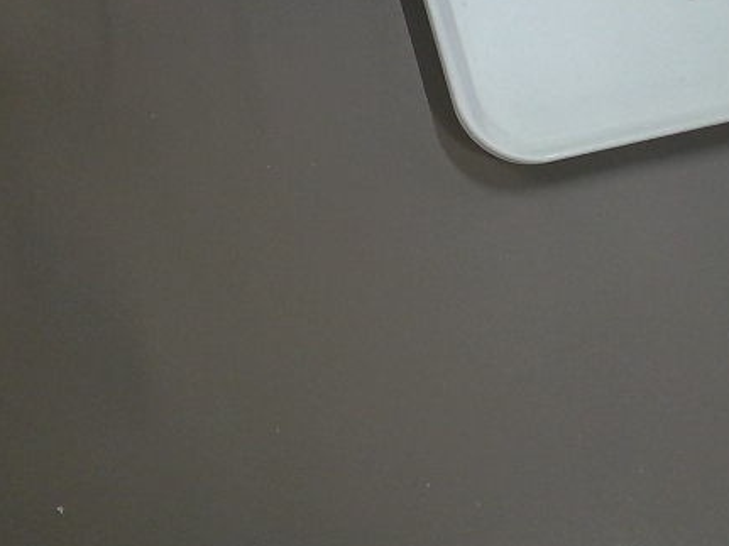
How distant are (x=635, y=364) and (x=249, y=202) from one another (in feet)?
0.589

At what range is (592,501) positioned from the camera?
33.0 centimetres

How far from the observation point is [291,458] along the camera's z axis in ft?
1.026

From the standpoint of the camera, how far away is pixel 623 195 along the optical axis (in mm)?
354

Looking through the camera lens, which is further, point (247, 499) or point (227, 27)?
point (227, 27)

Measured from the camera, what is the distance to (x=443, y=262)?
1.100 feet

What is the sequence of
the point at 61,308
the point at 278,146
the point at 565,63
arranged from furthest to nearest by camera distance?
the point at 565,63 → the point at 278,146 → the point at 61,308

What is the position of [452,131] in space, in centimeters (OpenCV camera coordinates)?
(3.9, -6.3, 34.5)

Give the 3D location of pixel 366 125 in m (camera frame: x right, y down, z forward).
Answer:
(0.001, -0.064, 0.339)

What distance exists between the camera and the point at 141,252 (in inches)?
12.43

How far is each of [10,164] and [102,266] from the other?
55 mm

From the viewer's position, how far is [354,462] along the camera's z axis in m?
0.316

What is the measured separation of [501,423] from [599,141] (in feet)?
0.432

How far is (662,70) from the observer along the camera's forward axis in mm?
364

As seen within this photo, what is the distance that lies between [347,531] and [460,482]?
0.049 meters

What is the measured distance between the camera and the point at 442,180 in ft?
1.118

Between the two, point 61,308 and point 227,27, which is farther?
point 227,27

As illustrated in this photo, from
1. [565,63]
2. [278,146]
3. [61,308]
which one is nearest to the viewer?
[61,308]

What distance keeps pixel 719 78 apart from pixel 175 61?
252 millimetres

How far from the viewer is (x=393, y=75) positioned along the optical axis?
345 millimetres

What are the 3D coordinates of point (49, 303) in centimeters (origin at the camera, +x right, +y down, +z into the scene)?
(-12.2, 1.2, 30.7)

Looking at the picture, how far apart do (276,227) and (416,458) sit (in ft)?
0.362

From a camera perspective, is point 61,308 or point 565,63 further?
point 565,63
